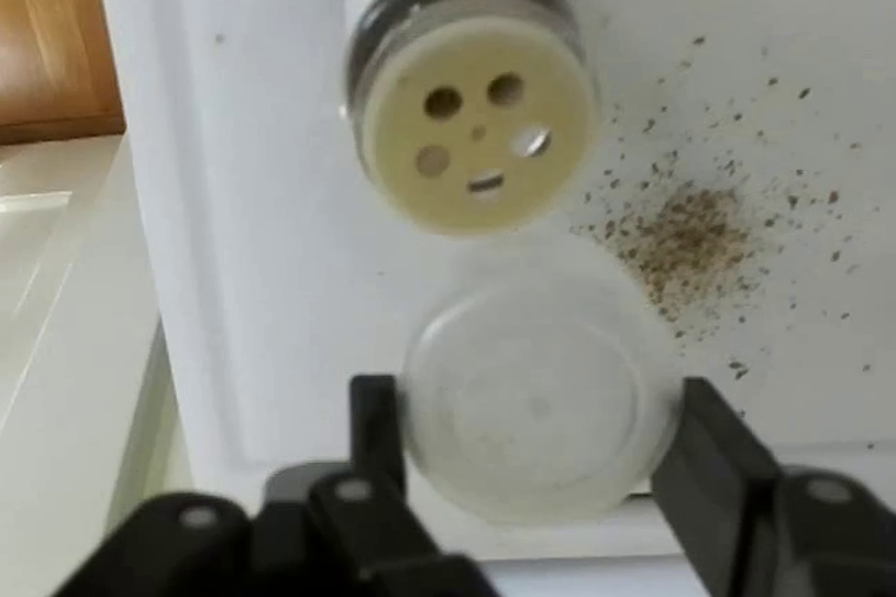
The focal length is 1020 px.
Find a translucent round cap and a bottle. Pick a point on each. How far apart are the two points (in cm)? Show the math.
Translucent round cap: at (539, 424), depth ≈ 15.5 cm
Bottle: at (470, 18), depth ≈ 16.2 cm
Gap across the image ≈ 6.5 cm
Depth gap = 16.2 - 15.5 = 0.7 cm
Straight-line distance = √(gap across the image² + depth gap²) = √(6.5² + 0.7²) = 6.5 cm
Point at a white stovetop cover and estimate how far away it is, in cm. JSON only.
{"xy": [270, 293], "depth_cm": 31.6}
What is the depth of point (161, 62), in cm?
27.3
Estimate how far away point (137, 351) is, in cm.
70.2
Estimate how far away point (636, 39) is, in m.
0.266
